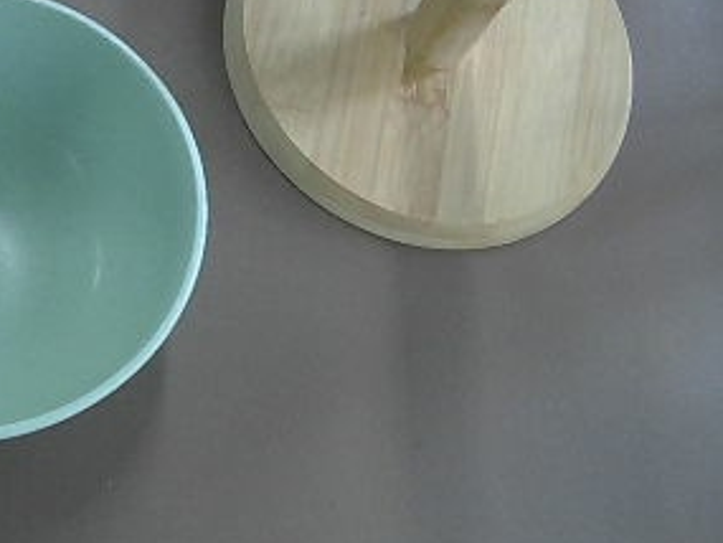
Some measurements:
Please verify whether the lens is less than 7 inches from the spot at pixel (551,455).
no
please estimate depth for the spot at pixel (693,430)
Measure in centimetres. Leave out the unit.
40.7
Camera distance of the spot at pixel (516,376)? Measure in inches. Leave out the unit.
15.6
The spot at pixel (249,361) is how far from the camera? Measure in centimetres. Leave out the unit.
37.1
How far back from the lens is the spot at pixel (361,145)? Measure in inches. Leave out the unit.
15.6
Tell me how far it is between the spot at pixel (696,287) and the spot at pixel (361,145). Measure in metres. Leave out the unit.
0.129
